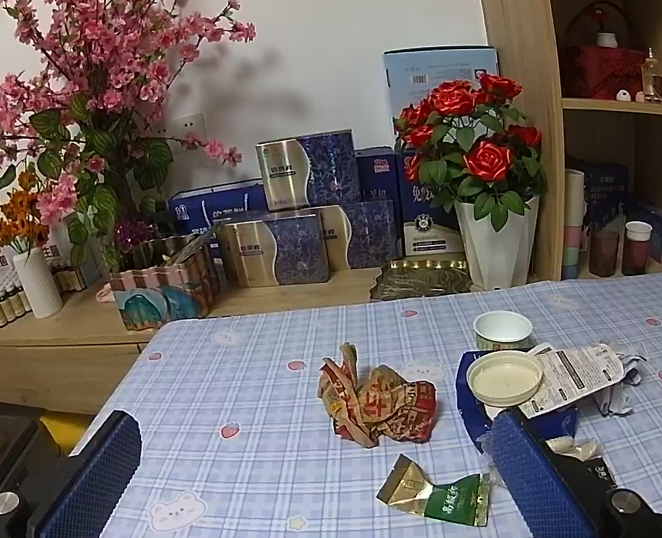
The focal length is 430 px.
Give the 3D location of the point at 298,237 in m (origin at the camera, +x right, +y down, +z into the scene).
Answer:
(-0.071, -0.071, 0.958)

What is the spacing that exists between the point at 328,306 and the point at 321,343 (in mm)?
193

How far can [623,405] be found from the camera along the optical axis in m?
0.41

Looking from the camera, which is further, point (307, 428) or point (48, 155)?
point (48, 155)

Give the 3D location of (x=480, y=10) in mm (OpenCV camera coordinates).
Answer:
(384, -655, 908)

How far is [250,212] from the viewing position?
102.2 centimetres

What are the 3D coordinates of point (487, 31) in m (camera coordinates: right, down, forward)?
(0.396, -0.596, 0.915)

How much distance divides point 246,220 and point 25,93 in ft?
2.08

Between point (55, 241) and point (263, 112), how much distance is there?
2.461 ft

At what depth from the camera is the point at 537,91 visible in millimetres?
708

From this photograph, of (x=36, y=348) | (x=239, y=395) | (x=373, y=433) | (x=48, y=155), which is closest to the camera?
(x=373, y=433)

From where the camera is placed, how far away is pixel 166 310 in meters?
0.87

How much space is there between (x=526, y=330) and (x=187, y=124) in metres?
0.97

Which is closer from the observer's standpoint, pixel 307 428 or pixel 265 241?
pixel 307 428

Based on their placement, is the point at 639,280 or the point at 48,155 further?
the point at 48,155

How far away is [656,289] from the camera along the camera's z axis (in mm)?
683

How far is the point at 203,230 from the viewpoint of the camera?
1094 mm

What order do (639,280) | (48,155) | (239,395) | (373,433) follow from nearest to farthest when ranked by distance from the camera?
(373,433), (239,395), (639,280), (48,155)

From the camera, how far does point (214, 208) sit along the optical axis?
1068mm

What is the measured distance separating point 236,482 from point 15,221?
101.4 centimetres

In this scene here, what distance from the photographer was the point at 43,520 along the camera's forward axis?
5.7 centimetres

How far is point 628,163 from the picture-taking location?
3.189ft

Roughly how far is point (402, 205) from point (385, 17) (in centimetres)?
48.1
